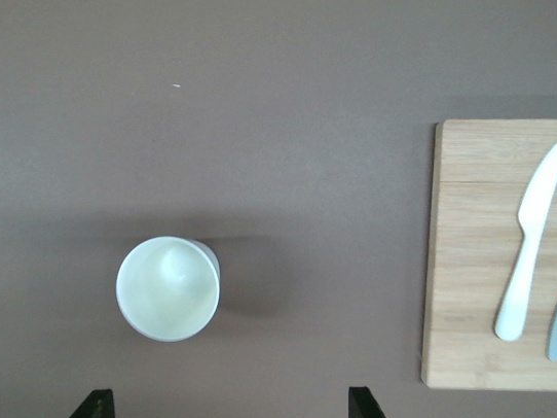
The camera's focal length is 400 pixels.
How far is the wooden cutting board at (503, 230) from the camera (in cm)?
35.4
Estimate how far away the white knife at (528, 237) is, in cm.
34.1
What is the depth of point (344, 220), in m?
0.36
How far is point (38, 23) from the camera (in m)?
0.34
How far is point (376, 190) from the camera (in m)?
0.35
